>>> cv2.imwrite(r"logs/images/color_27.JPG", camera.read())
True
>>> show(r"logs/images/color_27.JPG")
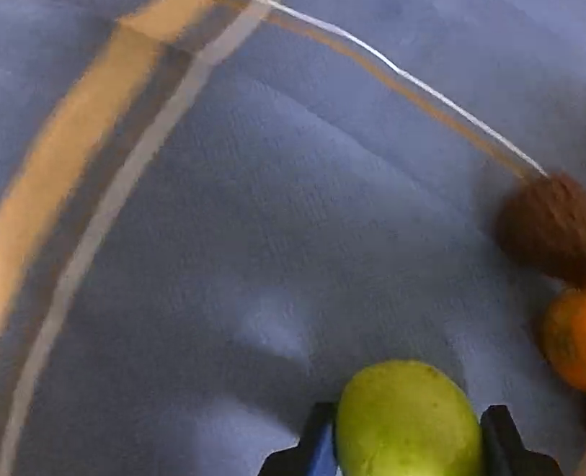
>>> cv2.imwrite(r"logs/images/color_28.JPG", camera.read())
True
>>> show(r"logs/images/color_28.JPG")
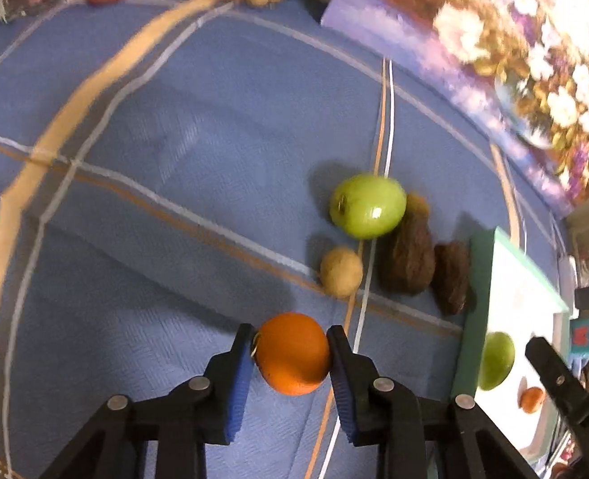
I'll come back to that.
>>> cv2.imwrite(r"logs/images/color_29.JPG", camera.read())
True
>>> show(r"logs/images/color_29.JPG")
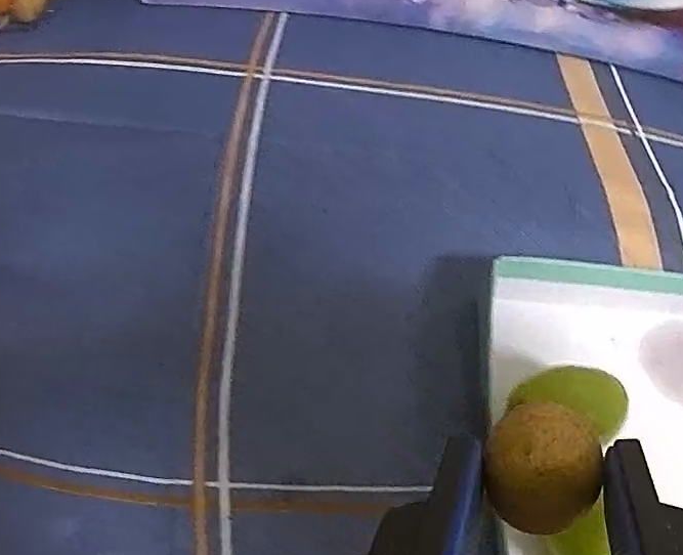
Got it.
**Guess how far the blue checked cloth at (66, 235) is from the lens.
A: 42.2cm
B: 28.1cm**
B

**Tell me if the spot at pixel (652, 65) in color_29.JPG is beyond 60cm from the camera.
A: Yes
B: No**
B

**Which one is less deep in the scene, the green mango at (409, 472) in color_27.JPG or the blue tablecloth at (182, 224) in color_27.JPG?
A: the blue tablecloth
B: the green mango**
B

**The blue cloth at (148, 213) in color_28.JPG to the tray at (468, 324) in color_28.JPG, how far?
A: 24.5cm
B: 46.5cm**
A

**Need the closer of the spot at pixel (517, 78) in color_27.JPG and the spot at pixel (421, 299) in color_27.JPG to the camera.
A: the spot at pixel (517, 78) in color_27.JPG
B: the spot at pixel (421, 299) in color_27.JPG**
B

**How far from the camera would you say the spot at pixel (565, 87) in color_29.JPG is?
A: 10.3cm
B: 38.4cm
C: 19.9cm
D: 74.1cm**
B

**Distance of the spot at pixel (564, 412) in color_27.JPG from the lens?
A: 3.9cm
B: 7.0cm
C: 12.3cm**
C

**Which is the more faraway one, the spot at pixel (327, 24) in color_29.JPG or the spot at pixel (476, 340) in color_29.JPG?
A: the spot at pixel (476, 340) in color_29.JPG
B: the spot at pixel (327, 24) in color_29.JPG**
B

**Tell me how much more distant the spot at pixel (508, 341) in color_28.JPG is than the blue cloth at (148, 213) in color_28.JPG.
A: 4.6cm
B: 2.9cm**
B

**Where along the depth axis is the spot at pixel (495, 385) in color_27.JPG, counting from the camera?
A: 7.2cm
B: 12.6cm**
B

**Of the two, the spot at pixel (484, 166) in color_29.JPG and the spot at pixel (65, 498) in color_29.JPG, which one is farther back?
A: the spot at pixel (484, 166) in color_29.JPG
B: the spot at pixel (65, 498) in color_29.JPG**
A

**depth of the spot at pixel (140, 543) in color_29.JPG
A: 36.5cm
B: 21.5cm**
B

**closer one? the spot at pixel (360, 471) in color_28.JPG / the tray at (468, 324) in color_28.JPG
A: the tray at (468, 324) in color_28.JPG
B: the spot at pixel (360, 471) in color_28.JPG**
B

